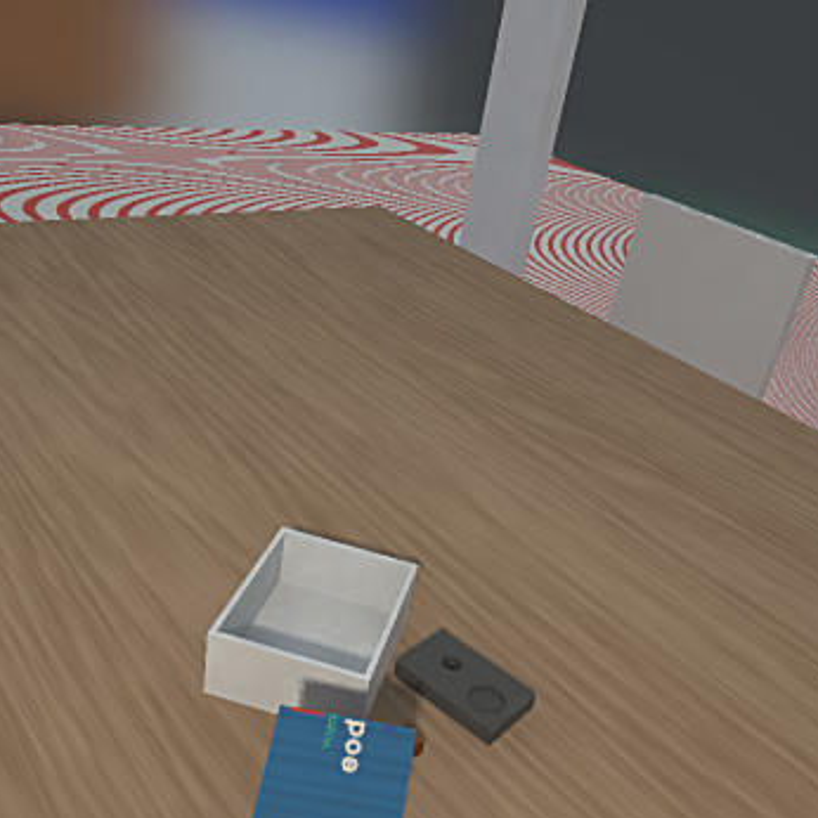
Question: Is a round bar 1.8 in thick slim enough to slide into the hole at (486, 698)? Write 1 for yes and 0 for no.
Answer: 0

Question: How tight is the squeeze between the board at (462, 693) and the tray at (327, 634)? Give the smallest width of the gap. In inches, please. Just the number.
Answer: 0.2

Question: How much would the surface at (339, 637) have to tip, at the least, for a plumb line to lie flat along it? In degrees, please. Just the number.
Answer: 90

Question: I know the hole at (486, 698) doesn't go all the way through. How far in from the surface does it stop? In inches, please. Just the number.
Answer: 0.2

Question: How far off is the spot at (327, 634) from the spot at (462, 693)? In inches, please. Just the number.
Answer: 3.5

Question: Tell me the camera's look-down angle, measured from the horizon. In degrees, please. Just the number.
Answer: 27

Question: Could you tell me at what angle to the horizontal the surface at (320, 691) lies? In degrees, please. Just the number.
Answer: 90

